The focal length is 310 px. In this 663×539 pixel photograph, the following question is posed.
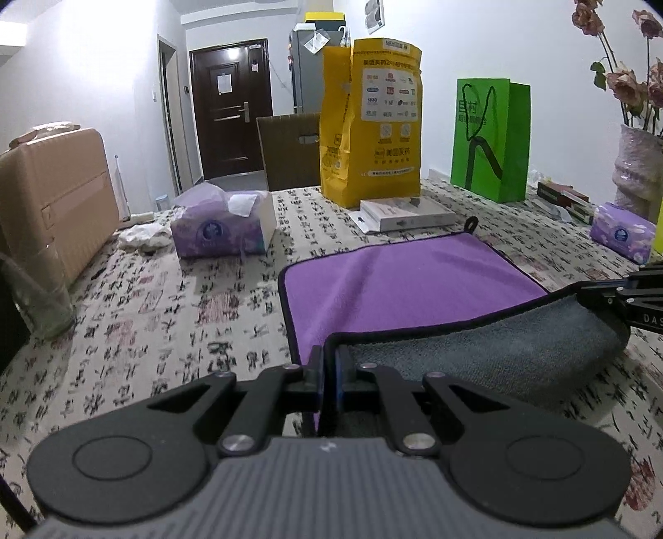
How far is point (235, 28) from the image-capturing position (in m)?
3.300

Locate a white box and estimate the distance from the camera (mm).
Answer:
(408, 214), 453 mm

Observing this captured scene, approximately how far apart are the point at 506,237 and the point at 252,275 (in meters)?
0.376

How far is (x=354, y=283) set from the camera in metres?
0.323

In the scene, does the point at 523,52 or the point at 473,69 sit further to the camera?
the point at 473,69

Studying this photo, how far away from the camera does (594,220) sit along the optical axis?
0.400 m

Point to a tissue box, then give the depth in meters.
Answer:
(226,226), 0.384 meters

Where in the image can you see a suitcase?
(50, 203)

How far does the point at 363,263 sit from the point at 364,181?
0.746ft

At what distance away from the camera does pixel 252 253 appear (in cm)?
40.6

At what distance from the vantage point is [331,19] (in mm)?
2336

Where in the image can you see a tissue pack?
(624, 232)

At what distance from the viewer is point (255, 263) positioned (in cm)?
38.9

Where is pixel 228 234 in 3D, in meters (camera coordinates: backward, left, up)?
(-0.389, 0.132, 0.055)

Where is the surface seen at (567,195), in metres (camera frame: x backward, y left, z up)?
(-0.541, -0.548, 0.188)

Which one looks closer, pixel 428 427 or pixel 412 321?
pixel 428 427

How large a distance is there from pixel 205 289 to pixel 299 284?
0.112 meters

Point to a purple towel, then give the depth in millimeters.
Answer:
[398, 286], 317 millimeters

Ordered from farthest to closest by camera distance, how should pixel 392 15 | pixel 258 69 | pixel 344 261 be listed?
pixel 258 69 > pixel 392 15 > pixel 344 261

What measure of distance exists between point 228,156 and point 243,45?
1784 millimetres

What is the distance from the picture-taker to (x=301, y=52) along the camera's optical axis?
7.945 ft

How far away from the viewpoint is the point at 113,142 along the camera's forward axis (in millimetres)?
2022

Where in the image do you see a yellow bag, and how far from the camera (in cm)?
[373,125], 46.6 cm
